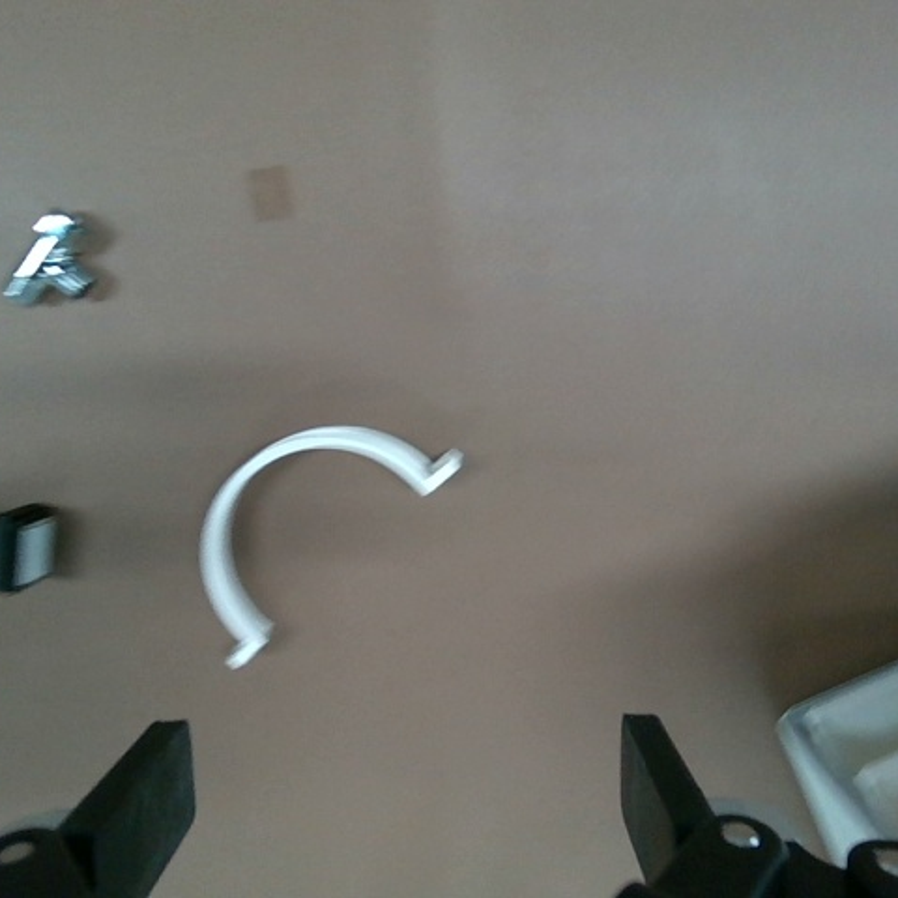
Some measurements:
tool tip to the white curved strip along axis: 29 centimetres
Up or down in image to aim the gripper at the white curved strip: up
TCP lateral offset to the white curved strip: left: 3 centimetres
